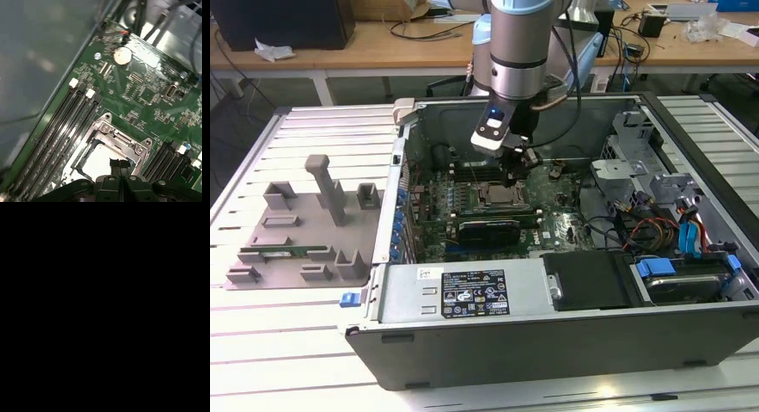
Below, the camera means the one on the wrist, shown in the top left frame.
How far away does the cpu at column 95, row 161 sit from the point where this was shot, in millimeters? 186 mm
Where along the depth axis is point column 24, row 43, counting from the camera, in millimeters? 93 mm
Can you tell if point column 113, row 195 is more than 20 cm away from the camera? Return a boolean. false
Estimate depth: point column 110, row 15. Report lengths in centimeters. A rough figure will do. 20 cm
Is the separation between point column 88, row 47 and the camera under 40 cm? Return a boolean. true
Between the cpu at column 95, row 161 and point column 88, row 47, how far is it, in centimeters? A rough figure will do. 13 cm
